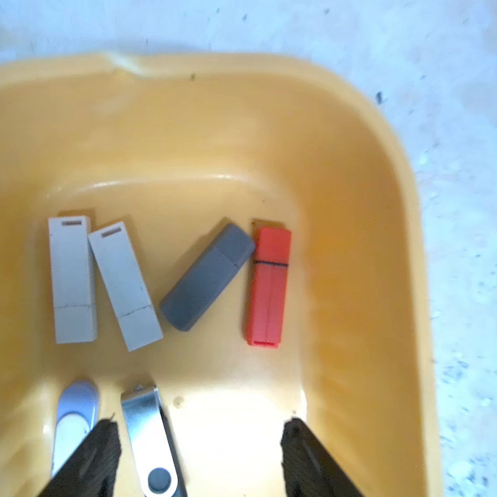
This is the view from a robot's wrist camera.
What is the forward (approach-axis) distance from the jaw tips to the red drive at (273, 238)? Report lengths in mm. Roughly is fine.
~72 mm
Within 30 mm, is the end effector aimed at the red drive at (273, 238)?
no
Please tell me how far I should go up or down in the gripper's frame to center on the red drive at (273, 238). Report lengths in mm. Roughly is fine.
32 mm up
